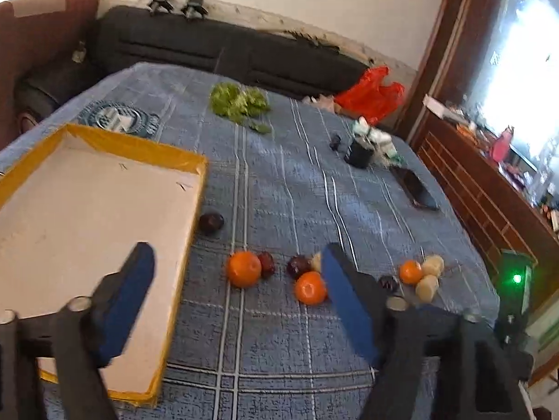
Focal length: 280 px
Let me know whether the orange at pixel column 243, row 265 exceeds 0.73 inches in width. yes
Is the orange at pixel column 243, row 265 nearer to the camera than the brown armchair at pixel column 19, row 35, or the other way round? orange
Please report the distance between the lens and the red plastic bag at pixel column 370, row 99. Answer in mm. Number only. 1247
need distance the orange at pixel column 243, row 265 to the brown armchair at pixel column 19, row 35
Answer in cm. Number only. 145
